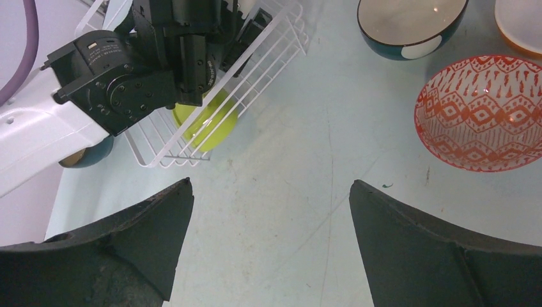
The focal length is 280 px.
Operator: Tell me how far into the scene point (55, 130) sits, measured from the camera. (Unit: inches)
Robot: about 8.5 inches
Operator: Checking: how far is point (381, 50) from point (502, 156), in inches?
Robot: about 6.6 inches
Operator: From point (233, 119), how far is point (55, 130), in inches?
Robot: about 9.5 inches
